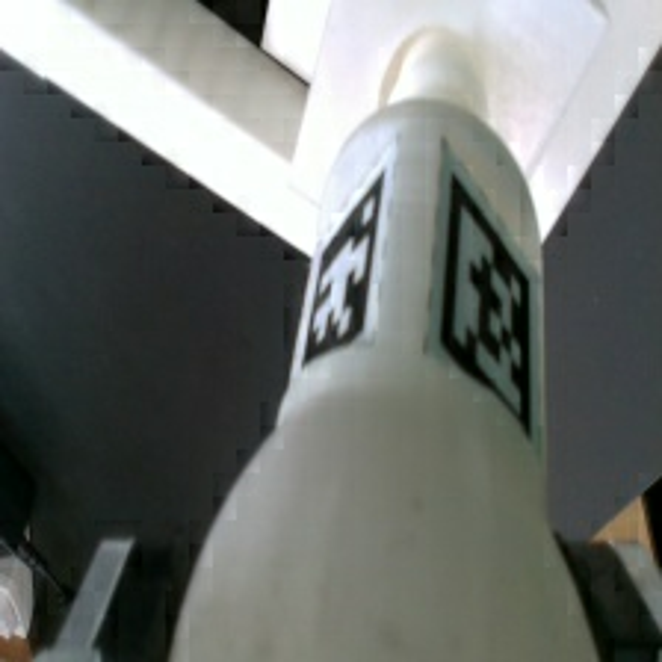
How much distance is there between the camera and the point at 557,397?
0.809ft

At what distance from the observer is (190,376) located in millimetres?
272

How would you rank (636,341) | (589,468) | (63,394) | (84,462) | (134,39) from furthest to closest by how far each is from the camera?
(84,462) → (63,394) → (589,468) → (636,341) → (134,39)

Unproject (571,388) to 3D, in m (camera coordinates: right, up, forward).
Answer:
(0.122, -0.018, 0.243)

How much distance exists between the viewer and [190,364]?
267mm

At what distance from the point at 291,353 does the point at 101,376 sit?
11.9 centimetres

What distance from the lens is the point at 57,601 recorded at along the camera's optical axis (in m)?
0.427

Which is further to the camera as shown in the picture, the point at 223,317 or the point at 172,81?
the point at 223,317

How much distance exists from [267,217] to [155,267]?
0.300 ft

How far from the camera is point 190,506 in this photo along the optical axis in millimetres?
336

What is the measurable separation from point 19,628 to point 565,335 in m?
0.440

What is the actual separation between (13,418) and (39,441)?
0.060 feet

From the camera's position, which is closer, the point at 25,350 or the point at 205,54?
the point at 205,54

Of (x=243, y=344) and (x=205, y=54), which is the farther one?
(x=243, y=344)

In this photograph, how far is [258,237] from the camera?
0.726 ft

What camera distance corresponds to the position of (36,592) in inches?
16.68

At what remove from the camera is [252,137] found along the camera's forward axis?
160 millimetres

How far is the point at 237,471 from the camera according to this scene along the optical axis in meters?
0.309

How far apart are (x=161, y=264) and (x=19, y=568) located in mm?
239

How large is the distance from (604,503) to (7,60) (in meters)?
0.335

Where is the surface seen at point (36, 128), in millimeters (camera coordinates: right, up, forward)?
(-133, 49, 208)

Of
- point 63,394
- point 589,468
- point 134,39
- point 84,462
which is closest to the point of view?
point 134,39

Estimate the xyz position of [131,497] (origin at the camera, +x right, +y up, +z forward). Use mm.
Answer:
(-149, -71, 341)
